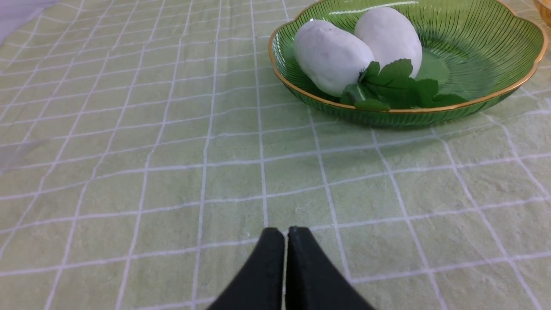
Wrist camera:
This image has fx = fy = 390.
- Out of the spot at pixel (162, 30) and the green plate located at (495, 47), which is closer in?
- the green plate located at (495, 47)
- What is the depth value of the spot at pixel (306, 243)? A rough figure will do.
- 10 cm
- Where along the depth axis is the spot at pixel (199, 32), counting from the camera? A rough figure will do.
- 53 cm
- What is the depth value of the spot at pixel (21, 290)? A rough figure will do.
- 26 cm
- Can you tell how far the spot at pixel (283, 143) is from the camera? A rough figure will do.
- 34 cm
- Distance, the spot at pixel (162, 30) to the green plate located at (495, 47)? A rough figure will do.
- 42 cm
